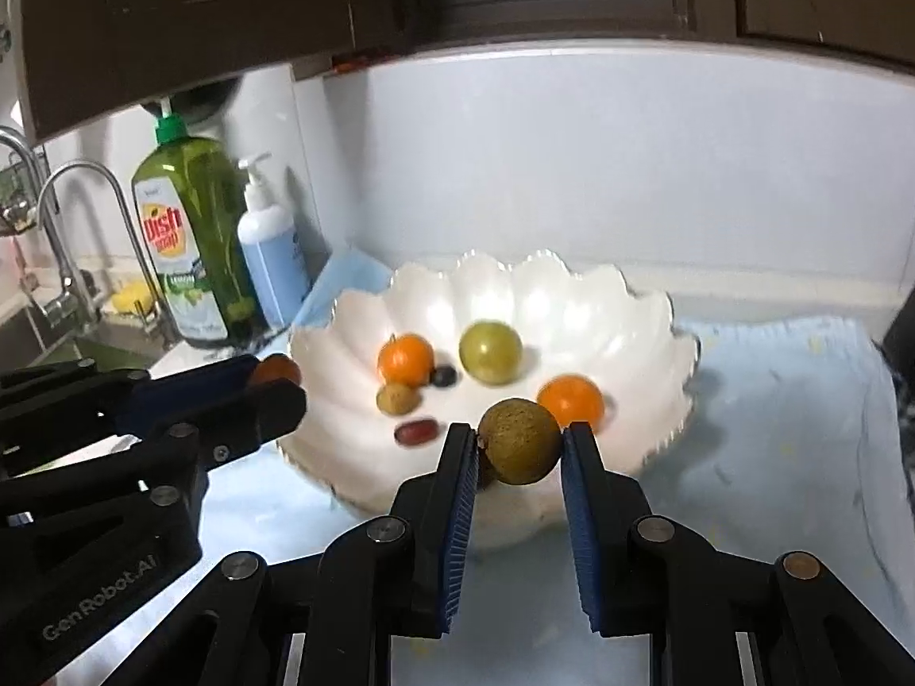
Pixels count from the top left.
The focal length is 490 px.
Operator: Scanning the picture right to left like Arabic text, which would you reach first, the green dish soap bottle at x=187, y=193 or the green fruit at x=492, y=351?
A) the green dish soap bottle B) the green fruit
Robot: B
Operator: To approach the green dish soap bottle at x=187, y=193, should a gripper at the image's centre head right or left in the picture?
A) right B) left
Robot: B
